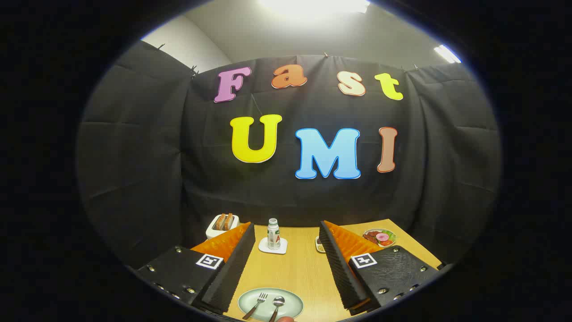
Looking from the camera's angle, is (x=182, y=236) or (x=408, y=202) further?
(x=408, y=202)

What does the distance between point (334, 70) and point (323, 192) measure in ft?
2.758

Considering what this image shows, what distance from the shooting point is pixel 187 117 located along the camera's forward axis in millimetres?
742

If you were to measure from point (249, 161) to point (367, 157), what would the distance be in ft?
2.131

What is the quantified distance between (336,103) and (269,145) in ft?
1.498

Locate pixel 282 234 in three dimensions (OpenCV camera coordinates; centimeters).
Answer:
(-4.2, 45.5, 71.1)

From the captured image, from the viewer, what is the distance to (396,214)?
74.6 centimetres

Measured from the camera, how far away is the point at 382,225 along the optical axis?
27.49 inches

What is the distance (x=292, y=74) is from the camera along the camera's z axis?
2.289 feet

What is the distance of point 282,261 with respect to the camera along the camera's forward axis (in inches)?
18.67

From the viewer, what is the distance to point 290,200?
754mm

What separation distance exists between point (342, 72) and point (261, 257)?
122.4 cm

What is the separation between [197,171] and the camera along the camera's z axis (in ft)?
2.511

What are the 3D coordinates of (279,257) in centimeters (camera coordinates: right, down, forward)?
(-4.8, 48.3, 50.7)

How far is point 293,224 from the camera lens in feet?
2.524
